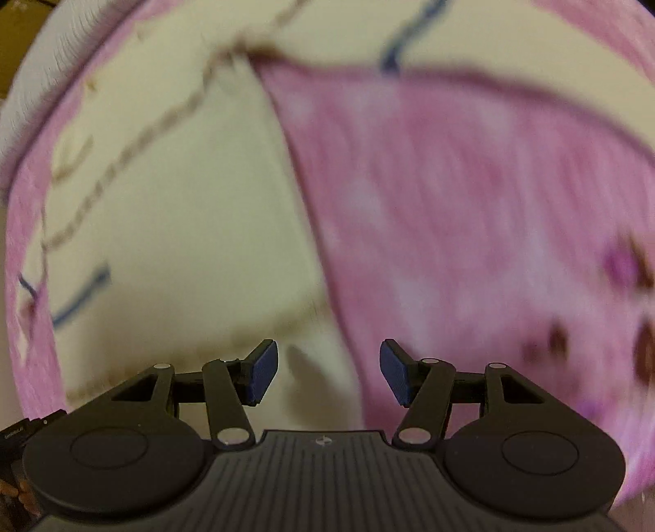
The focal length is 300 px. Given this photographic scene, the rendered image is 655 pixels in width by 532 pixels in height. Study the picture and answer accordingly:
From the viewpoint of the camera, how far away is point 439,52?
0.521ft

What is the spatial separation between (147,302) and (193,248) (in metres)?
0.070

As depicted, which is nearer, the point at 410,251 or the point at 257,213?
the point at 410,251

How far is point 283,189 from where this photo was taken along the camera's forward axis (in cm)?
18.4

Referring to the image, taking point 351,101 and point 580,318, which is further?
point 351,101

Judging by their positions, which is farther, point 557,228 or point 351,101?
point 351,101

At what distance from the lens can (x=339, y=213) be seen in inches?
6.85

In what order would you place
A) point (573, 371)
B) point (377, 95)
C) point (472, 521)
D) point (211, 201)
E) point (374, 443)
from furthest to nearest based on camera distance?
point (211, 201), point (377, 95), point (573, 371), point (374, 443), point (472, 521)

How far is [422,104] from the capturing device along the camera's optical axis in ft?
0.540

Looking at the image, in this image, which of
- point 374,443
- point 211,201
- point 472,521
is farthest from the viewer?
point 211,201

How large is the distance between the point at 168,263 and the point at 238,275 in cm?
7.4

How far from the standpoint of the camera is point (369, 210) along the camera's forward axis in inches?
6.71

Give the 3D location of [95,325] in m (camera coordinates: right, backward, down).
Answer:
(-0.257, -0.263, 0.049)

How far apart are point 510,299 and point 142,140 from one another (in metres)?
0.347

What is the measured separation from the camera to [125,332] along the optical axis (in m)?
0.238

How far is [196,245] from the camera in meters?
0.208

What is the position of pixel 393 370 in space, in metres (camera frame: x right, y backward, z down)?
(0.025, -0.110, 0.034)

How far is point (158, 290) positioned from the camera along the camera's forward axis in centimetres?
22.1

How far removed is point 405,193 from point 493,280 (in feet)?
0.229

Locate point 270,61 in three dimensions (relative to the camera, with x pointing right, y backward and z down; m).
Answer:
(-0.047, -0.198, -0.178)

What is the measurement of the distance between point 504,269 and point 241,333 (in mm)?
163

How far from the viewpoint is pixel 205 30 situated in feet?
0.779

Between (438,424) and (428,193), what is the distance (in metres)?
0.134
